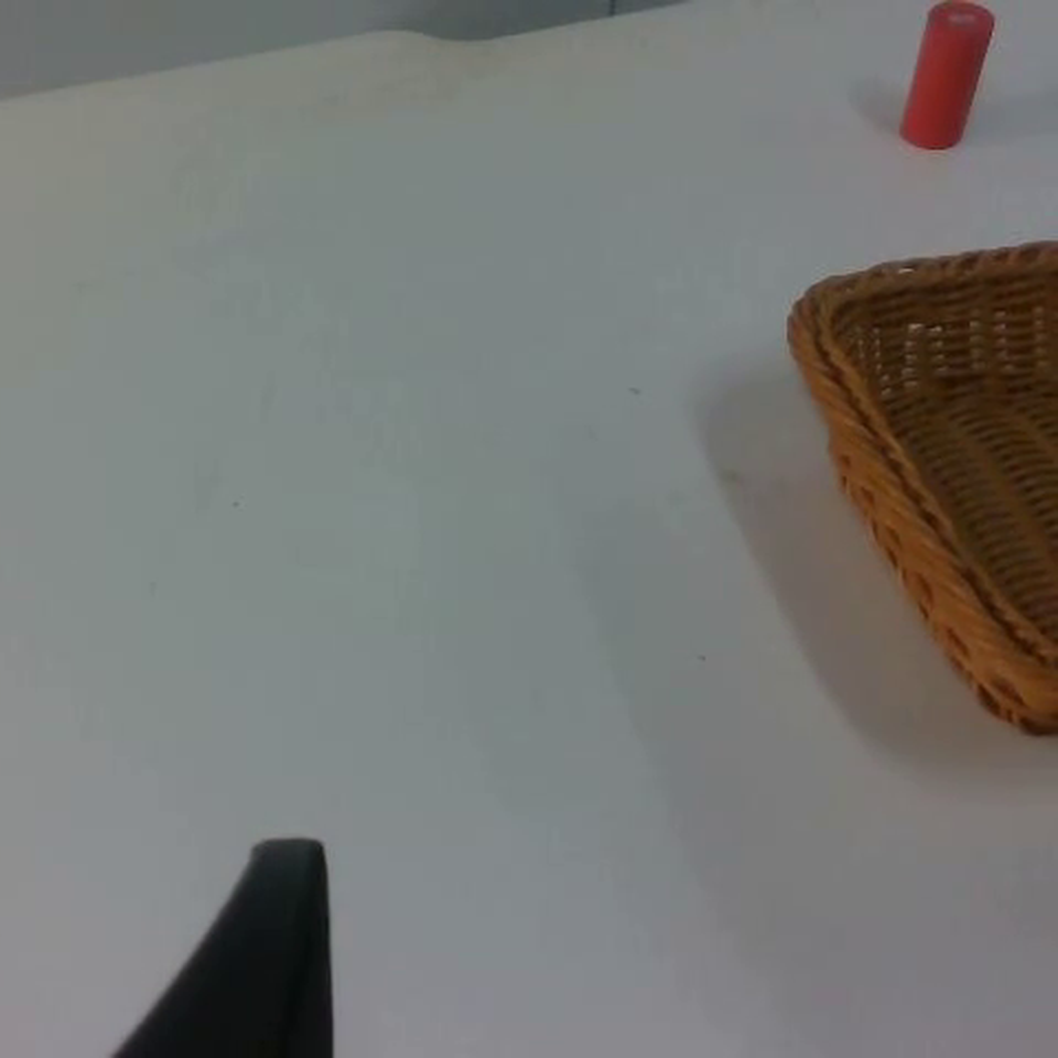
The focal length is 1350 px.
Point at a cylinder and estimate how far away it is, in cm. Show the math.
Pixel: (946, 76)
Opposite edges: (915, 67), (977, 83)
Apparent span = √((977 − 915)² + (83 − 67)²) = 64 px
Actual span ≈ 2.9 cm
Distance = focal length × actual span ÷ apparent span = 1350 × 2.9 ÷ 64 = 61.2 cm
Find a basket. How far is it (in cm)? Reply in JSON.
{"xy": [882, 472], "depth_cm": 44.7}
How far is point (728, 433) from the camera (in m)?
0.55
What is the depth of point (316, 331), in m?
0.61
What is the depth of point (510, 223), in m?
0.66
